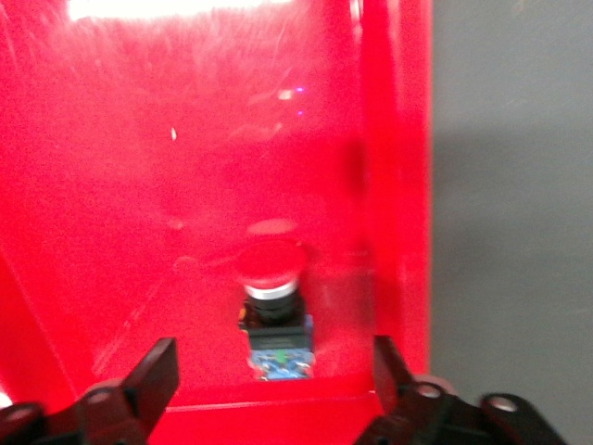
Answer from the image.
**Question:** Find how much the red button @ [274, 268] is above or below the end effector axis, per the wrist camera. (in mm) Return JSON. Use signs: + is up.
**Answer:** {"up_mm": 38}

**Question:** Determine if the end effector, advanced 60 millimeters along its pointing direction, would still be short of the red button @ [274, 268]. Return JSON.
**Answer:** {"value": false}

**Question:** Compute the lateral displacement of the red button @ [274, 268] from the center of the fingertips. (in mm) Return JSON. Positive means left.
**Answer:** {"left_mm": 3}

